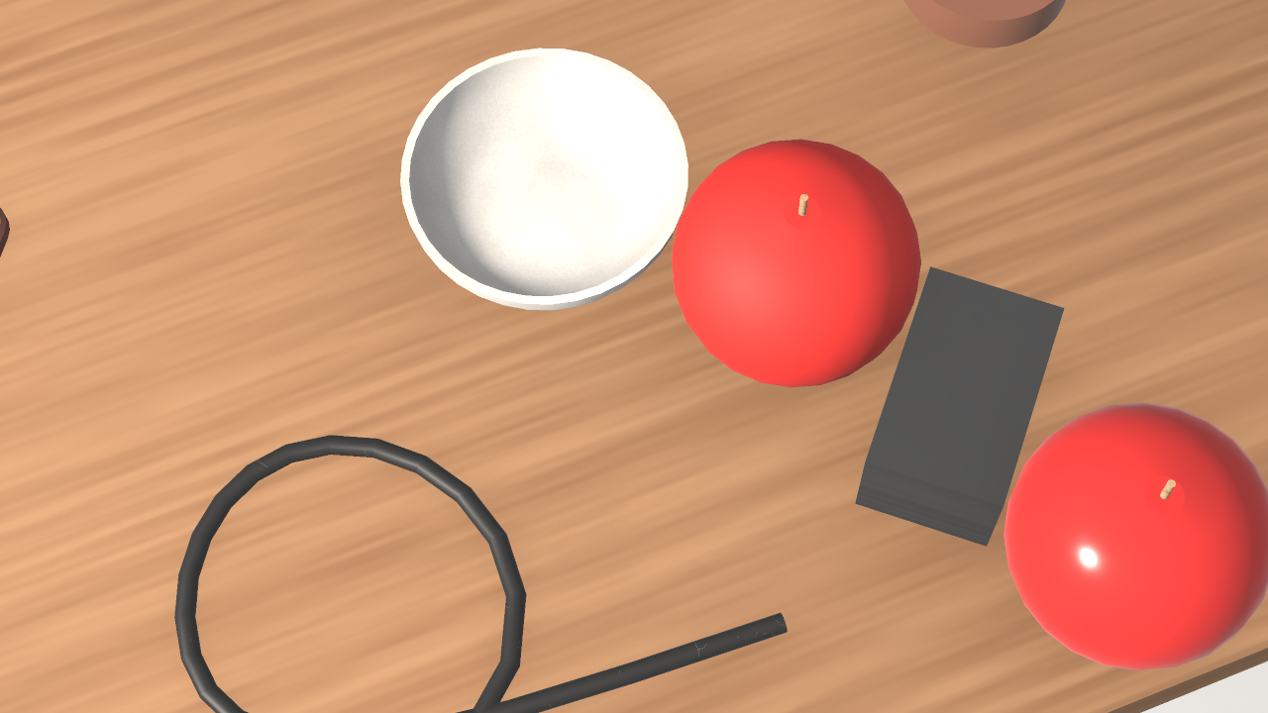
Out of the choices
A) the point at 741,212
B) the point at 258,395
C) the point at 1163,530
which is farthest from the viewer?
the point at 258,395

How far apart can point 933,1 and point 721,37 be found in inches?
3.04

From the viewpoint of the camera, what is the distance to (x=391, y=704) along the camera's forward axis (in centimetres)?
73.9

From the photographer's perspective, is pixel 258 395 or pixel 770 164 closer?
pixel 770 164

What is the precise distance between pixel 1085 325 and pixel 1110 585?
13.2 centimetres

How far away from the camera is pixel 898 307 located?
0.736 m

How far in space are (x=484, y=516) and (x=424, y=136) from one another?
0.440ft

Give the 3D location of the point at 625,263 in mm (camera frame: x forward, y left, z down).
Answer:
(786, 3, -32)

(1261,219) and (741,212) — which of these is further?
(1261,219)

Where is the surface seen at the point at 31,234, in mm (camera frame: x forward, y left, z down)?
(806, 211, -43)

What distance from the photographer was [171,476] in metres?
0.770

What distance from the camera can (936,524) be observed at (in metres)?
0.755

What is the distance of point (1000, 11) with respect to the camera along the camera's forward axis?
32.09 inches

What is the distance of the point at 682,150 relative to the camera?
78.1 centimetres

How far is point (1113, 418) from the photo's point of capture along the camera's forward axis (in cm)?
70.5

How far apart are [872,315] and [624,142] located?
0.127m

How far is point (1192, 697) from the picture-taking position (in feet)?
5.357
